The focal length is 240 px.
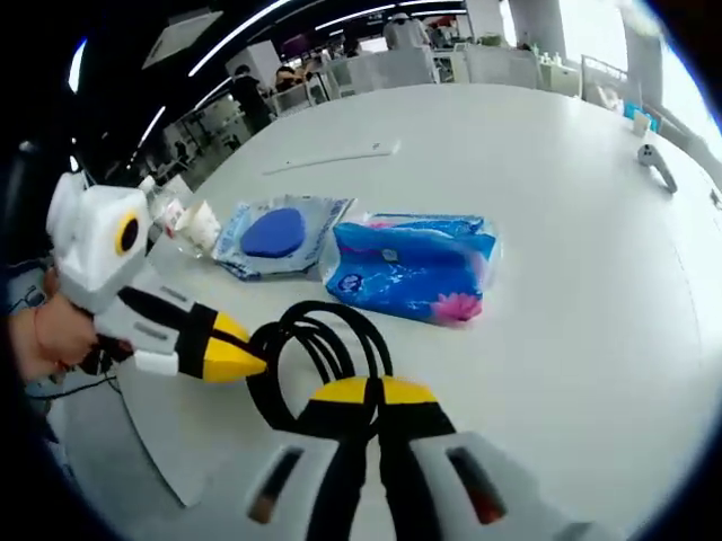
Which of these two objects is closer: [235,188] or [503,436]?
[503,436]

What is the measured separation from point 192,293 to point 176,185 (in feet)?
6.492

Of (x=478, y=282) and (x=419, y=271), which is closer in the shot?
(x=478, y=282)

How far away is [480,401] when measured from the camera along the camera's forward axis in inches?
5.13

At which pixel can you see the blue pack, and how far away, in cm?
(412, 268), 19.4 cm

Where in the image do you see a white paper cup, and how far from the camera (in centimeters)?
(201, 225), 27.3 centimeters

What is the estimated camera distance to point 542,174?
0.235 meters

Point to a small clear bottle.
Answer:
[167,209]

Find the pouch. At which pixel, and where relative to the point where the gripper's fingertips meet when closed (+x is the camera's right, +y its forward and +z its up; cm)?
(276,234), offset (-12.8, 14.7, 10.3)

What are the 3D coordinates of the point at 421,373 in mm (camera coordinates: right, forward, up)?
(35, 154, -71)

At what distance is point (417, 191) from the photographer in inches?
10.62

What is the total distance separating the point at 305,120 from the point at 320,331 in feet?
2.671

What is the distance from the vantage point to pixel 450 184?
0.861ft

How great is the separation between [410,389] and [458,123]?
1.515ft

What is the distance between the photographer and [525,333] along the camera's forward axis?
146 mm

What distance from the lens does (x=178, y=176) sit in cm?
141.8

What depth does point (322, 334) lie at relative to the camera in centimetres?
15.6

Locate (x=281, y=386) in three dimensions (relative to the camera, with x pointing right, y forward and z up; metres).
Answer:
(-0.076, 0.175, -0.096)

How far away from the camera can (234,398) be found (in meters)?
0.176
